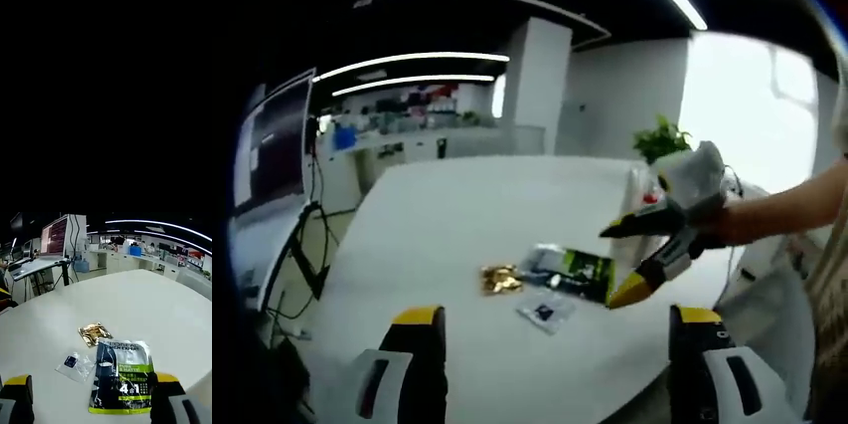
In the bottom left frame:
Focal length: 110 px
I'd like to know how much farther the point at (38, 290) is than the table @ (145, 313) from where the camera is. Report lengths in centimetres. Answer in a sentence. It's 115.6 cm farther away.
From the camera's point of view, which is nearer: the point at (69, 251) or the point at (70, 285)? Answer in a sentence. The point at (70, 285) is closer.
Estimate the real-world distance between the table @ (145, 313) and the large sachet @ (122, 376). Report lengths in centimetres. Tell me briefly. Looks like 23.3 cm.
Is the large sachet @ (122, 376) less than 30 cm away from where the picture was taken? Write 1 for yes and 0 for no. 1
In the actual world, the point at (70, 285) is how far from the point at (147, 262)? Report lengths in centimetres. Tell me briefly. Just about 299.3 cm.
nearer the camera? the point at (107, 231) or the point at (132, 299)
Answer in a sentence. The point at (132, 299) is closer.
Which of the point at (53, 291) and the point at (147, 262) is the camera farther from? Tell me briefly. The point at (147, 262), I'd say.
